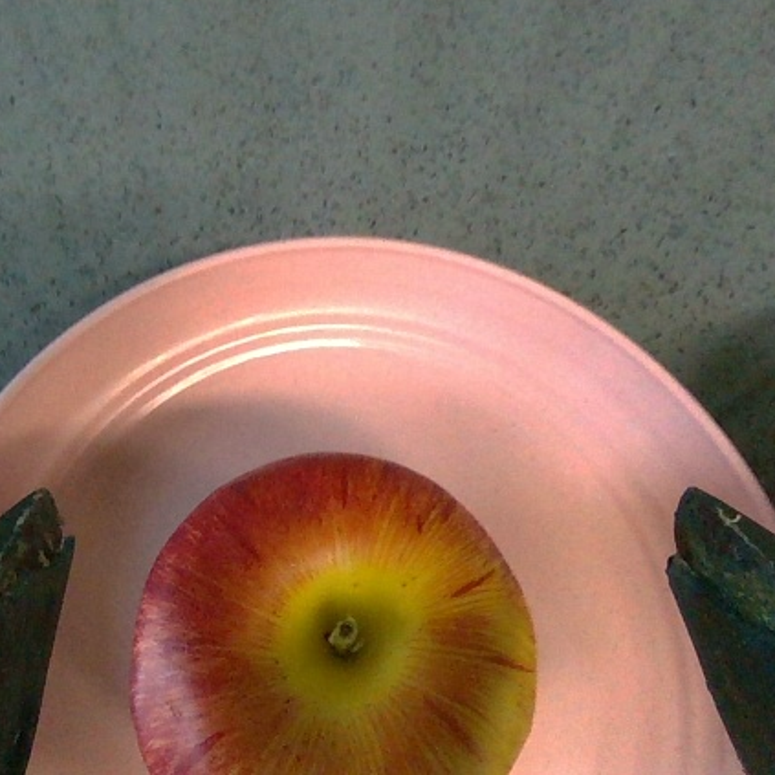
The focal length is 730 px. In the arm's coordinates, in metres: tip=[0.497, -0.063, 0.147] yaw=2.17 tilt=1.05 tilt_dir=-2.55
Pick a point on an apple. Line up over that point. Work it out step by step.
Apple: pixel (336, 627)
Spot straight below the gripper: (336, 547)
Gap right in the picture ≈ 0.000 m
Gap up in the picture ≈ -0.012 m
Picture right, in the arm's axes = (cos(yaw), sin(yaw)) = (cos(2.17), sin(2.17)) = (-0.564, 0.826)
Picture up, in the arm's axes = (-sin(yaw), cos(yaw)) = (-0.826, -0.564)
Move = gap right * picture right + gap up * picture up = 0.000 * (-0.564, 0.826) + (-0.012) * (-0.826, -0.564) = (0.010, 0.007) m
Goal = tip + move = (0.497, -0.063) + (0.010, 0.007) = (0.507, -0.056) m
Length of the move = sqrt(0.010^2 + 0.007^2) = 0.012 m
Lined up before moving (within 0.02 m)? 0.012 < 0.02, so yes
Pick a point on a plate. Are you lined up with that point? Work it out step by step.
Plate: pixel (328, 354)
Spot straight below the gripper: (336, 547)
Gap right in the picture ≈ 0.005 m
Gap up in the picture ≈ 0.069 m
Picture right, in the arm's axes = (cos(yaw), sin(yaw)) = (cos(2.17), sin(2.17)) = (-0.564, 0.826)
Picture up, in the arm's axes = (-sin(yaw), cos(yaw)) = (-0.826, -0.564)
Move = gap right * picture right + gap up * picture up = 0.005 * (-0.564, 0.826) + 0.069 * (-0.826, -0.564) = (-0.060, -0.035) m
Goal = tip + move = (0.497, -0.063) + (-0.060, -0.035) = (0.437, -0.098) m
Length of the move = sqrt((-0.060)^2 + (-0.035)^2) = 0.069 m
Lined up (within 0.02 m)? 0.069 >= 0.02, so no
